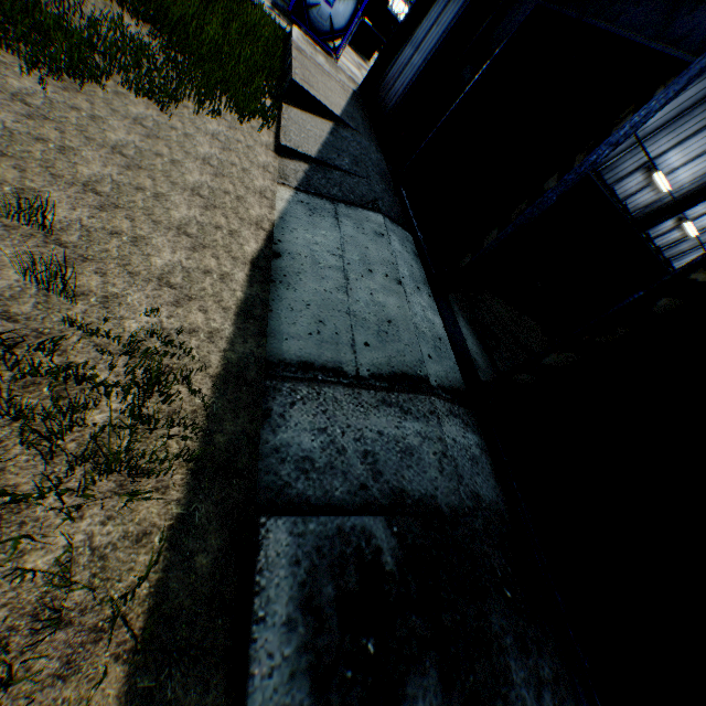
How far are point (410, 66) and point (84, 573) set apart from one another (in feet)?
49.5

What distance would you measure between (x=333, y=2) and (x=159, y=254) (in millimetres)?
20218

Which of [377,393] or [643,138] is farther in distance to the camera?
[643,138]

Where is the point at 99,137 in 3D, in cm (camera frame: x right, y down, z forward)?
(-329, -281, 459)

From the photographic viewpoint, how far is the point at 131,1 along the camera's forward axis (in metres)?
6.94

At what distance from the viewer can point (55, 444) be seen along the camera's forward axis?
2.55 metres

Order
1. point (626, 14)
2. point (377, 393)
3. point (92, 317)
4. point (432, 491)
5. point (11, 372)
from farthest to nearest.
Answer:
point (626, 14) > point (377, 393) > point (432, 491) > point (92, 317) > point (11, 372)

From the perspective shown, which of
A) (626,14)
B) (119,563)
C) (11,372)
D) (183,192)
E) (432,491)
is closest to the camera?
(119,563)

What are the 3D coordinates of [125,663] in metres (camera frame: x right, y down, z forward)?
(-1.39, 1.90, 2.16)

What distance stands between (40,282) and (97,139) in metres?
2.72

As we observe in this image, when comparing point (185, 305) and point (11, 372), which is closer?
point (11, 372)

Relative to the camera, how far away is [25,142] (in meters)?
3.84

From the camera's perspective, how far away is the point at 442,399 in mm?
4828

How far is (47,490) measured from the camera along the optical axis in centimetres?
238

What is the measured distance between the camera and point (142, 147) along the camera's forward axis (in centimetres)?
502

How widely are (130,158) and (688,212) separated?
2664 cm

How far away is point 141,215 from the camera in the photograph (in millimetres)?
4277

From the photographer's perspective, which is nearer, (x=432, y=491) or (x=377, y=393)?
(x=432, y=491)

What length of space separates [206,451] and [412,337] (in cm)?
330

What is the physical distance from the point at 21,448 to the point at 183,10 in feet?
33.1

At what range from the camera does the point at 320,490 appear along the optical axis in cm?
345

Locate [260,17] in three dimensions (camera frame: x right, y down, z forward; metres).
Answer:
(-3.33, -12.14, 12.76)

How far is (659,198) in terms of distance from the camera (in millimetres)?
18797
